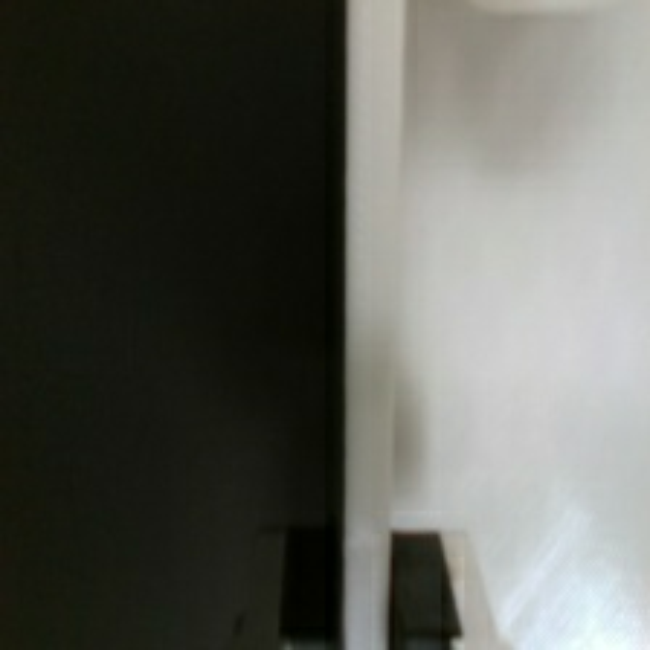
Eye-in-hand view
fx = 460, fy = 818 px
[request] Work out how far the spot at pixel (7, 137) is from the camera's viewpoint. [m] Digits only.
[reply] 0.101
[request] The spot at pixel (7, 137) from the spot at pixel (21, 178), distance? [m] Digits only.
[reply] 0.006
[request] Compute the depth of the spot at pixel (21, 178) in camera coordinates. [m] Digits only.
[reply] 0.102
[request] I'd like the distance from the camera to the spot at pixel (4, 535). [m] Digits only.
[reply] 0.119
